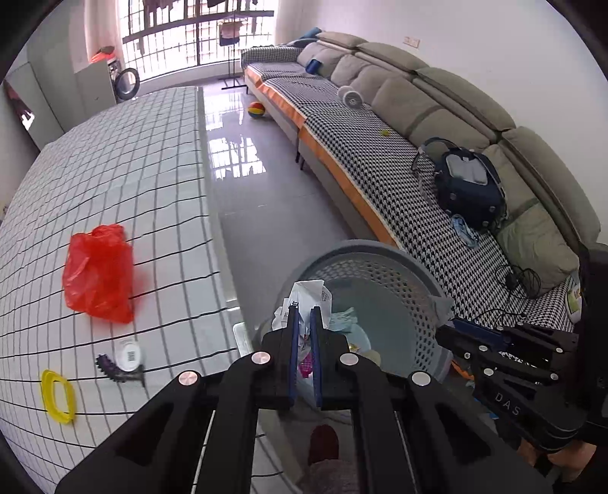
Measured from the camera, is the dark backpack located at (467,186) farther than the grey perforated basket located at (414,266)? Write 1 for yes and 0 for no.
1
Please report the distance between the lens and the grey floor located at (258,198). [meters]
1.370
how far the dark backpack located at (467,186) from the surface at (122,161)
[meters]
1.118
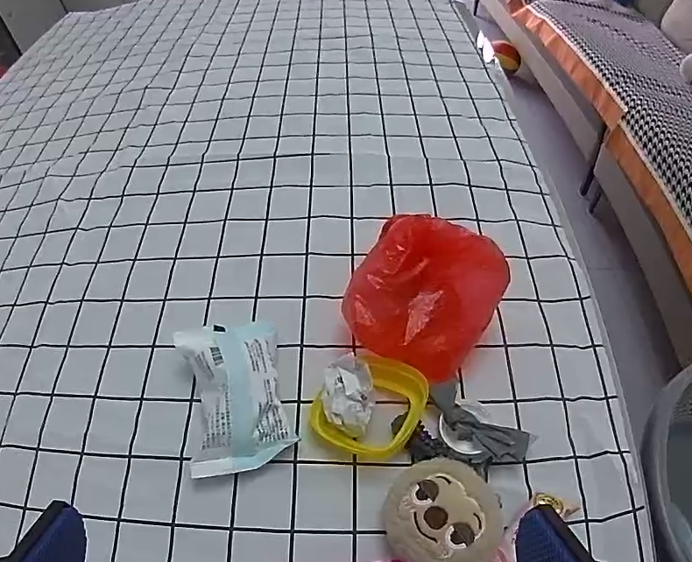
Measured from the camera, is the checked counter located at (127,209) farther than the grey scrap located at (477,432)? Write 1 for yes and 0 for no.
1
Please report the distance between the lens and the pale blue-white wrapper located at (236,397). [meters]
0.329
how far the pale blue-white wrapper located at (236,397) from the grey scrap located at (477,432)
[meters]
0.159
